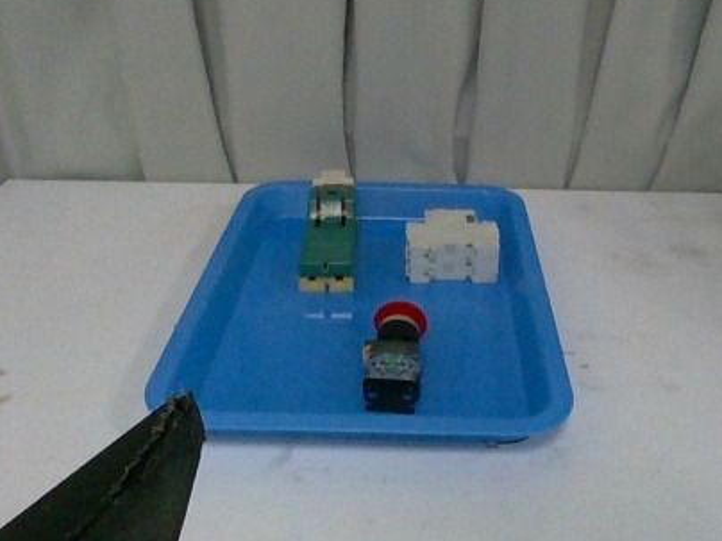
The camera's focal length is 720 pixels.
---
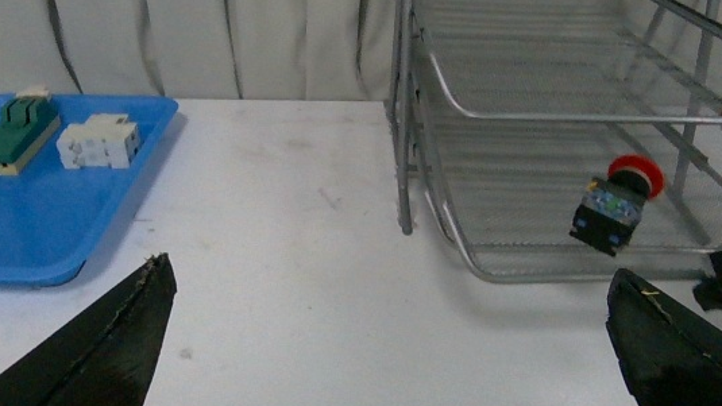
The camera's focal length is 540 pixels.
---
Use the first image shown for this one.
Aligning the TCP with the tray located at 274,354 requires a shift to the left.
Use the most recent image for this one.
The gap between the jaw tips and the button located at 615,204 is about 0.292m.
